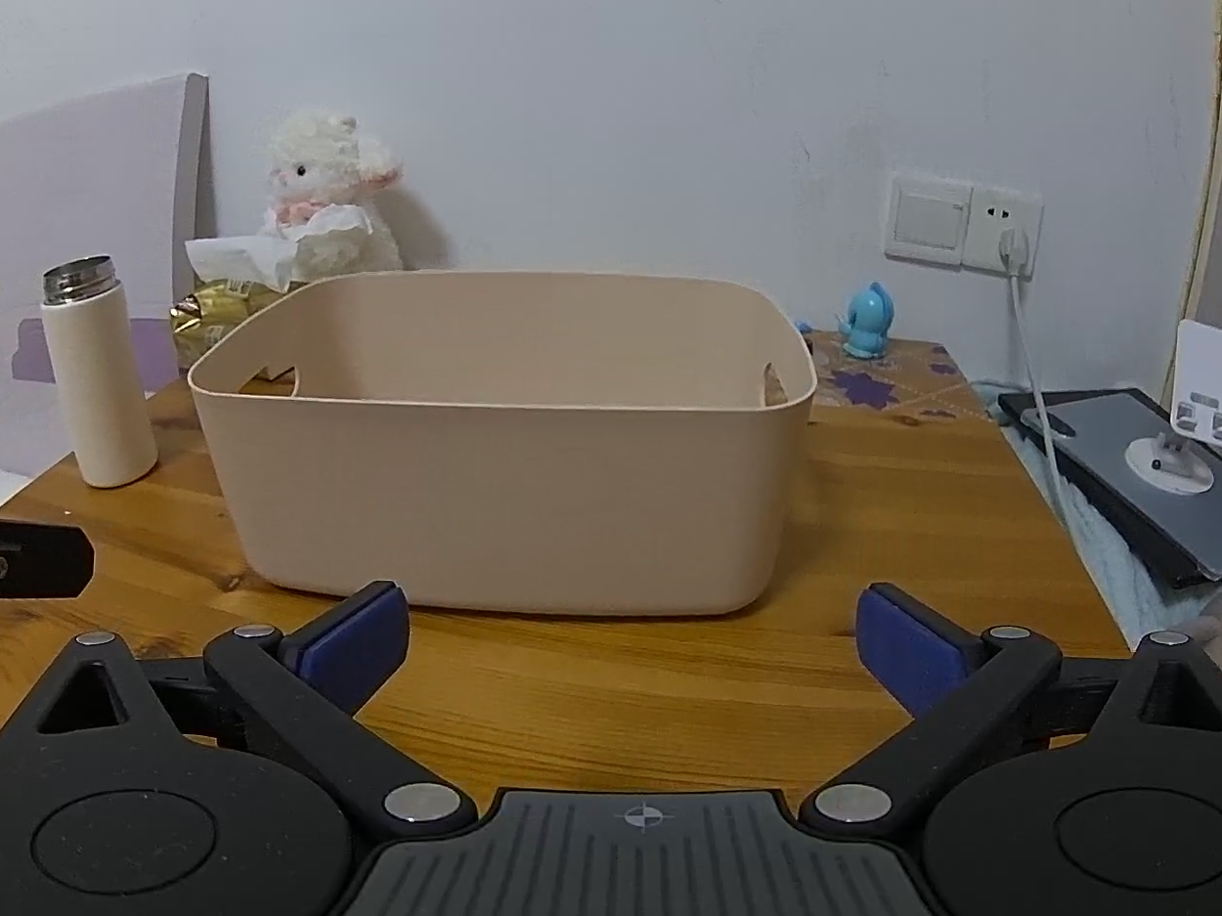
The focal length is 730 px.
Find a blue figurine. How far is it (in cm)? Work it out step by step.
Pixel: (872, 311)
Edge pixels: (857, 358), (875, 283)
Span in the image = √((875 - 857)² + (358 - 283)²) = 77 px
True span ≈ 7.6 cm
Depth = focal length · true span / span in the image = 730 · 7.6 / 77 = 72.1 cm
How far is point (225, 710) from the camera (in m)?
0.076
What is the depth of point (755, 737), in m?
0.286
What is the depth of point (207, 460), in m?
0.471
